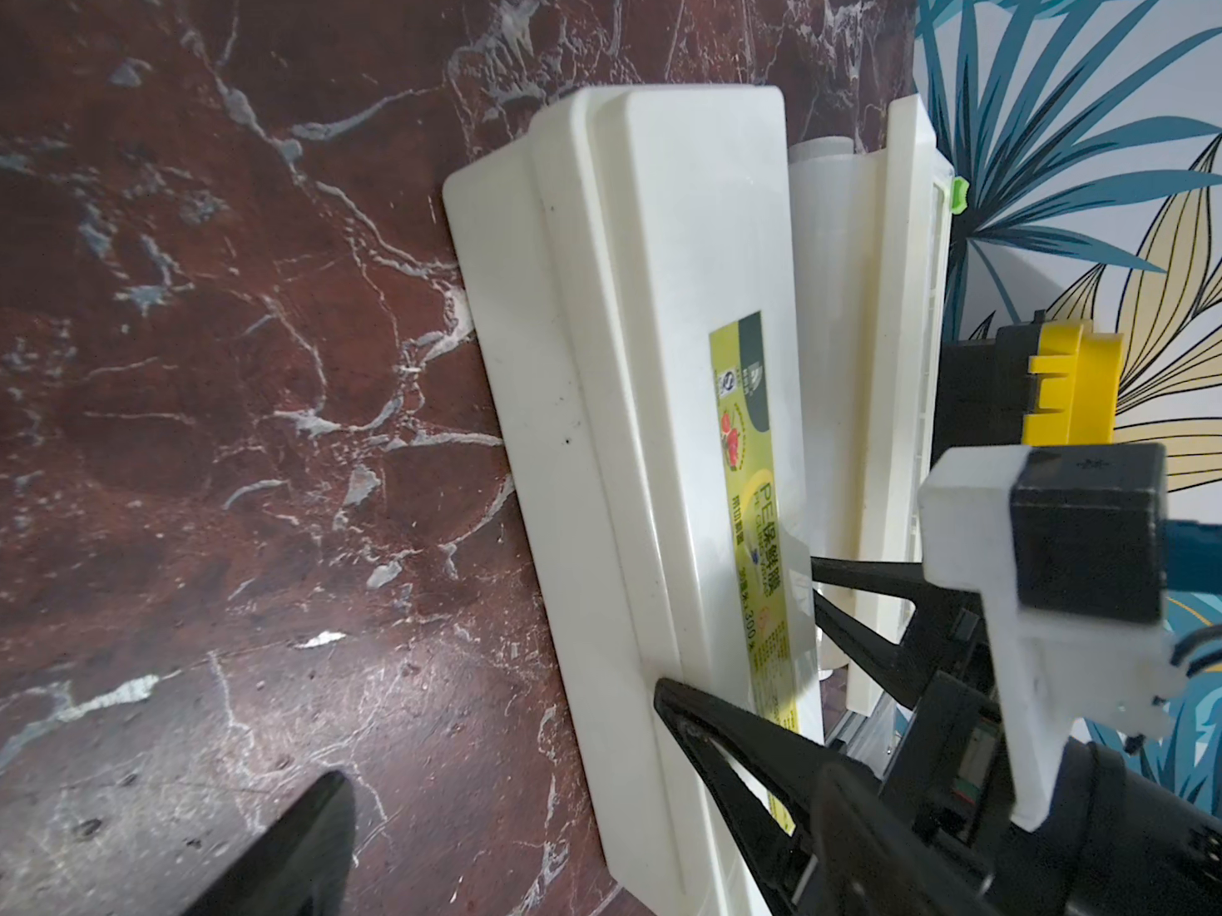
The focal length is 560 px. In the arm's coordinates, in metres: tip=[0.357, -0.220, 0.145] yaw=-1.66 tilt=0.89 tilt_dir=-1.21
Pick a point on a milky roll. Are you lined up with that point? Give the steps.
Milky roll: pixel (825, 263)
Where the gripper would land if lowered straight down: (291, 611)
Error right in the image ≈ 0.288 m
Error up in the image ≈ 0.137 m
Image right, in the arm's axes = (cos(yaw), sin(yaw)) = (cos(-1.66), sin(-1.66)) = (-0.089, -0.996)
Image up, in the arm's axes = (-sin(yaw), cos(yaw)) = (0.996, -0.089)
Move = error right × image right + error up × image up = 0.288 × (-0.089, -0.996) + 0.137 × (0.996, -0.089) = (0.111, -0.299) m
Goal = tip + move = (0.357, -0.220) + (0.111, -0.299) = (0.468, -0.519) m
Length of the move = √(0.111² + (-0.299)²) = 0.319 m
Lined up (within 0.02 m)? 0.319 ≥ 0.02, so no
